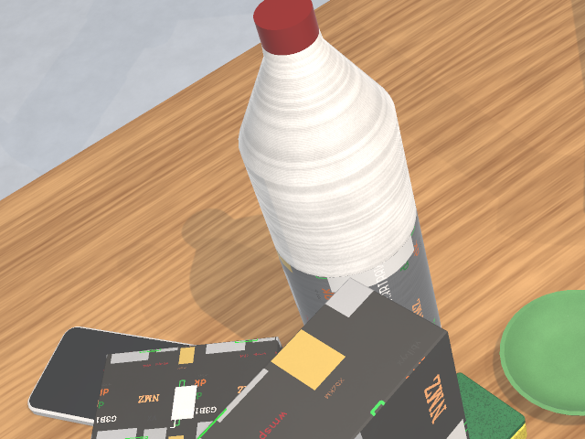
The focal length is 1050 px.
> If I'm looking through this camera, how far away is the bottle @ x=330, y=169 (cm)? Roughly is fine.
54 centimetres.
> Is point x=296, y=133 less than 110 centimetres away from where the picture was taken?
Yes.
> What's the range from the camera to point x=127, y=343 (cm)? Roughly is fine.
79 centimetres.
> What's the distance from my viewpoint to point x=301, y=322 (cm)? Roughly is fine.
78 centimetres.
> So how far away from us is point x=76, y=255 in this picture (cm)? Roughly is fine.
88 centimetres.
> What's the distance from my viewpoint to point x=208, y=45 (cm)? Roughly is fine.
242 centimetres.
